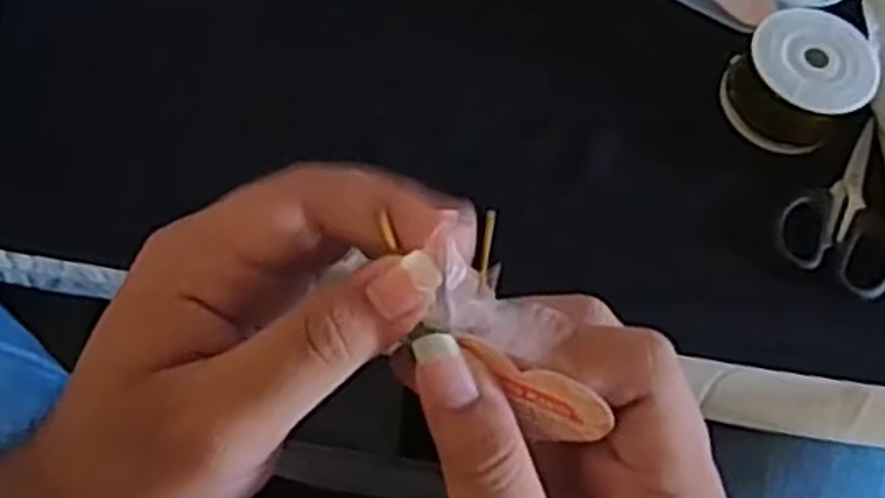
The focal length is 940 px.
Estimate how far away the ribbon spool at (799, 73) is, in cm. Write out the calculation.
Endpoints: (718, 84), (879, 83)
Real size: about 9.0 cm
Size in pixels = sqrt((879 - 718)^2 + (84 - 83)^2) = 161 px
Depth = focal length * real size / size in pixels = 940 * 9.0 / 161 = 52.5 cm
